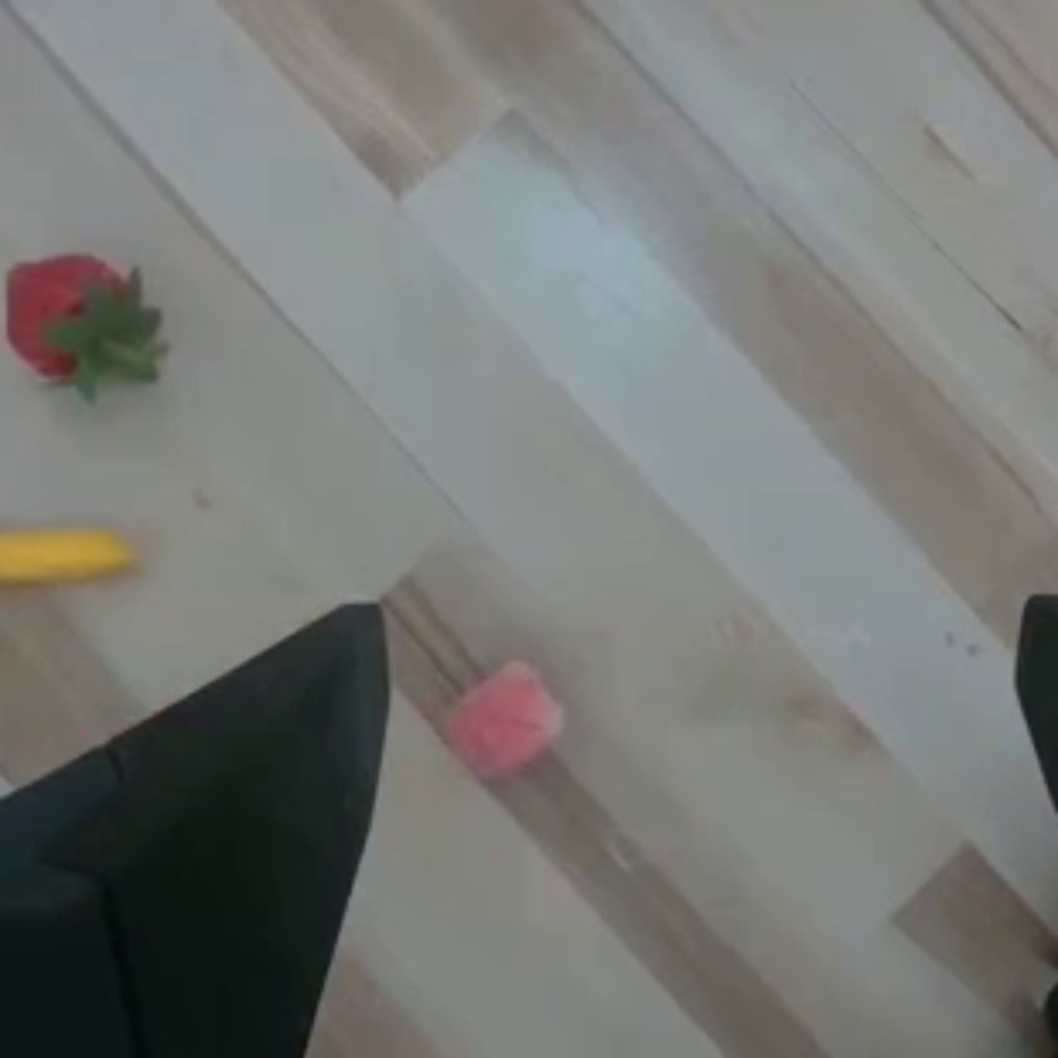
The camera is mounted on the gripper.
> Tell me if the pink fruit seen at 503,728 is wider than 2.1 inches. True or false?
false
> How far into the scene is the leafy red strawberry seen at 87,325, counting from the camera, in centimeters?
Around 27 centimeters.
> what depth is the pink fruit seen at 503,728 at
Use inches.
Estimated at 11 inches.
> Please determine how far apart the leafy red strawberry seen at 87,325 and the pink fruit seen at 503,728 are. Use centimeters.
approx 14 centimeters
